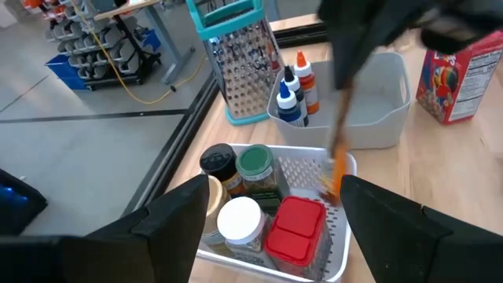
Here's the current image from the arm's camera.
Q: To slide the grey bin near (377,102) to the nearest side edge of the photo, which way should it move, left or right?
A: Right
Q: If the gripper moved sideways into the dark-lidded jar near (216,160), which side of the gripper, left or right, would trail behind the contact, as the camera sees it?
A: Right
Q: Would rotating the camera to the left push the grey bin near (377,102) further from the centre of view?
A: Yes
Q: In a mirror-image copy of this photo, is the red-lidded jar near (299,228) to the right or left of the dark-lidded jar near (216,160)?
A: Left
